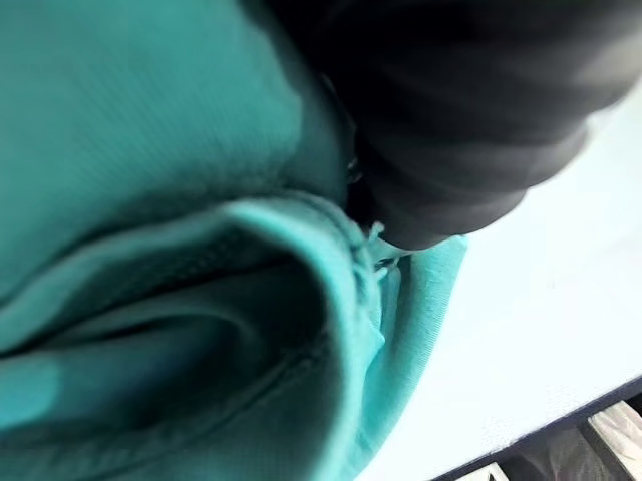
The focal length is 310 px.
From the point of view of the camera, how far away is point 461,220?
0.297ft

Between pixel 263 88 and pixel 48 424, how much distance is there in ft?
0.292

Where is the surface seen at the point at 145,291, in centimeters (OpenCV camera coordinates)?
(-4.4, 0.8, 7.7)

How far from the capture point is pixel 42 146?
0.182ft

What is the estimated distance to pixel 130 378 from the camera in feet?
0.252

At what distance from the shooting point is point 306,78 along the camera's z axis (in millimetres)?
69

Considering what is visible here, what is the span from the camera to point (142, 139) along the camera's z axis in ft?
0.196

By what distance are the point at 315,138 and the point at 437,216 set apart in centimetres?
4.1

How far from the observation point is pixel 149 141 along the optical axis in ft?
0.198

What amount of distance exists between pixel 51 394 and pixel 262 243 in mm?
58

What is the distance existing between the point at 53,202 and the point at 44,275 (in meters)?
0.017

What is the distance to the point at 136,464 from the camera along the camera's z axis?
0.237 ft

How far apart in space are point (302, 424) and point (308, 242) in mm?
46

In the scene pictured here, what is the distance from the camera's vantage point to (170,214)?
0.228 ft

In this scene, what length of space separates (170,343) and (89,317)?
0.019 metres

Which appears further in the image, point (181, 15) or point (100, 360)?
point (100, 360)

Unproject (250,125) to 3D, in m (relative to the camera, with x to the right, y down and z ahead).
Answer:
(-0.016, -0.028, 0.066)

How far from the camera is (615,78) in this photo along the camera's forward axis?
0.058 m

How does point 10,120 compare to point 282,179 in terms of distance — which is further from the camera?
point 282,179

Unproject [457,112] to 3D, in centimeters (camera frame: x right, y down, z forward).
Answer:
(2.7, -3.0, 6.5)

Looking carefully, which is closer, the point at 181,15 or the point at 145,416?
the point at 181,15
